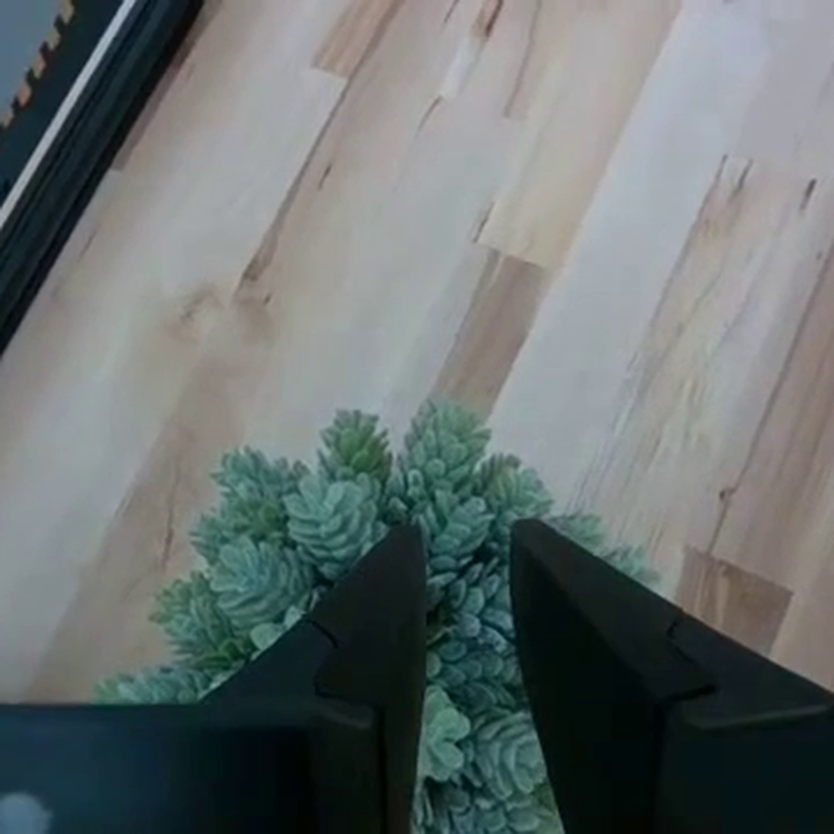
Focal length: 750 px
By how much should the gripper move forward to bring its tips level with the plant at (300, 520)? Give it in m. 0.063 m.
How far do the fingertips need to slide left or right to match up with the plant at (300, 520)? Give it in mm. Left 33 mm.
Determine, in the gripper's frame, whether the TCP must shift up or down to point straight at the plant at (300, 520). Down.
